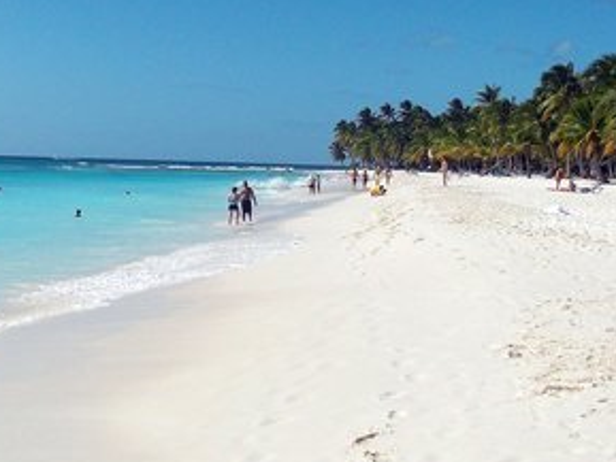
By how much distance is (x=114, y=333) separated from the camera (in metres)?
10.2

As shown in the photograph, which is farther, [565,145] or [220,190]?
[220,190]

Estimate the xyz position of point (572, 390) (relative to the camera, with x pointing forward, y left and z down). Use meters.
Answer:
(6.32, -1.98, 1.20)

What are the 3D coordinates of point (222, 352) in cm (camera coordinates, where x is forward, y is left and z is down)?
(891, 98, 137)

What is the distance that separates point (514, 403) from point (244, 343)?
3.88 metres

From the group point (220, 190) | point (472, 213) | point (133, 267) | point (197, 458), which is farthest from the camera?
point (220, 190)

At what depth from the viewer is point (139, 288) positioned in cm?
1431

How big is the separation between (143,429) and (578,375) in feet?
11.6

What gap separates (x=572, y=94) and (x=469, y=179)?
11.3 meters

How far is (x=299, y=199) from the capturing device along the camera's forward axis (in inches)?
2109

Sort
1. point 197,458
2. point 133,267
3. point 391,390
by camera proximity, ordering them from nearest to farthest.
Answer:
point 197,458 < point 391,390 < point 133,267

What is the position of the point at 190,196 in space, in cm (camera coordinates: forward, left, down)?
(5727, 870, -251)

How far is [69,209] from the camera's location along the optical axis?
39.1 meters

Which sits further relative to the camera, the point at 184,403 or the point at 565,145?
the point at 565,145

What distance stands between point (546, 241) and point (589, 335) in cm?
882

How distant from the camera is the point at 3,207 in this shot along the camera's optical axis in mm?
39504

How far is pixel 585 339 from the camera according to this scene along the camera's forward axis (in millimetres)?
8024

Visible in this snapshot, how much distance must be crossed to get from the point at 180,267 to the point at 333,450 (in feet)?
41.5

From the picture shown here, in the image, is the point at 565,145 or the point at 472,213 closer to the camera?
the point at 472,213

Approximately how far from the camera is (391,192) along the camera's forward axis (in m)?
50.4

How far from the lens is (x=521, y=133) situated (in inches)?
2938

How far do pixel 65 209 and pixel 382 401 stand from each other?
35211 millimetres

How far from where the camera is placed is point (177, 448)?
5723mm
